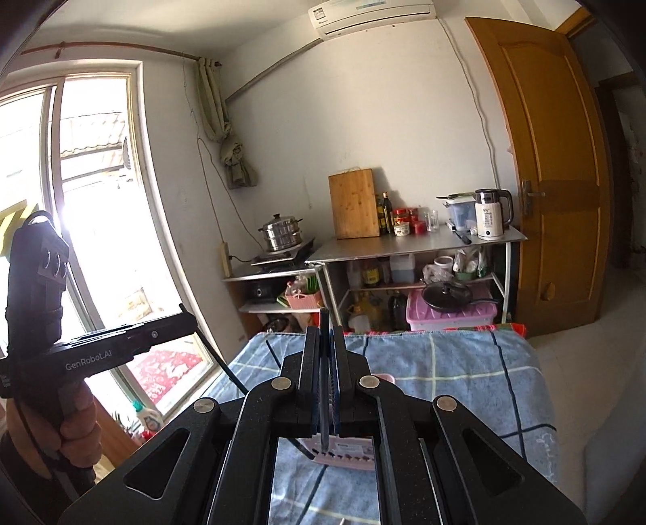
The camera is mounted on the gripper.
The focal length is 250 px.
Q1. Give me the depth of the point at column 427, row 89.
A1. 115.5cm

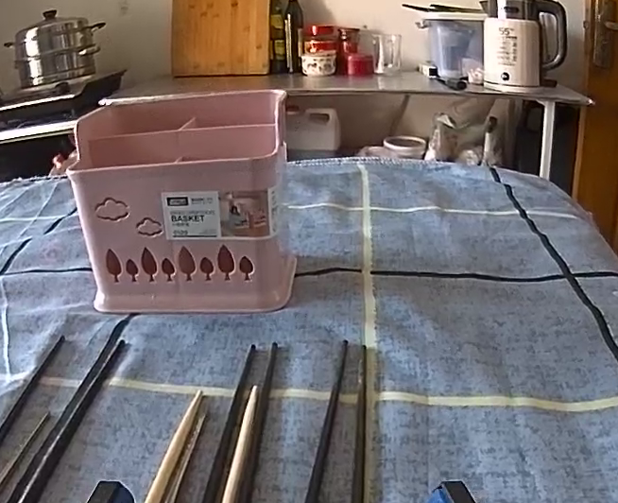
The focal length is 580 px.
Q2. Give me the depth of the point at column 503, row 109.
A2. 167.6cm

